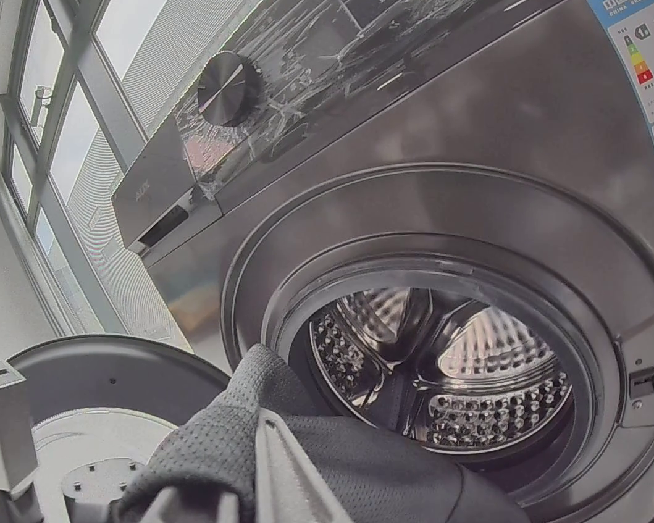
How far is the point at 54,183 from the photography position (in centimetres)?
194.6

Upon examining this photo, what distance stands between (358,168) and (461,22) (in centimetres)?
11.0

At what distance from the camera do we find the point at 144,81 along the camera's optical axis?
3.651 feet

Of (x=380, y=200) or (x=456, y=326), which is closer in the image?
(x=380, y=200)

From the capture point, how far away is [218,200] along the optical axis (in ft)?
0.93

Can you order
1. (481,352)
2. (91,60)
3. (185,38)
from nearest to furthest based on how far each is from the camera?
(481,352), (185,38), (91,60)

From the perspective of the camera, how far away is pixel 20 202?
8.201 feet

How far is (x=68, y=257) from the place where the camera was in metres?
2.01

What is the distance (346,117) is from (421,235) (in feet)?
0.31

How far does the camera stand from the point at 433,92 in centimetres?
17.6

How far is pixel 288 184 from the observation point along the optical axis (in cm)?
24.5

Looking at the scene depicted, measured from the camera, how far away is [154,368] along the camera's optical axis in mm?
319

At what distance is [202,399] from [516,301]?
0.33m

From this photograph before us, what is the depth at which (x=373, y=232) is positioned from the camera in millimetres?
243

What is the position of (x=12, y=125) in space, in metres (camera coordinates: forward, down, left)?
(1.735, -1.183, 2.629)

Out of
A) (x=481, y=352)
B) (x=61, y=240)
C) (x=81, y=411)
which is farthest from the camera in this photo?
(x=61, y=240)

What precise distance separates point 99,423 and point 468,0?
485 mm

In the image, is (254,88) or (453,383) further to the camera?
(453,383)

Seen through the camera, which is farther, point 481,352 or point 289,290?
point 481,352

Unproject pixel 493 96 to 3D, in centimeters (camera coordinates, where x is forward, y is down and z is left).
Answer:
(16.4, -8.8, -9.7)

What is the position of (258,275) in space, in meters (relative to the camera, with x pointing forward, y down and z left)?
(0.313, 0.014, 0.067)

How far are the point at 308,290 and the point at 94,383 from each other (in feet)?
0.87

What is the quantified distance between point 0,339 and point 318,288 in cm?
397.4
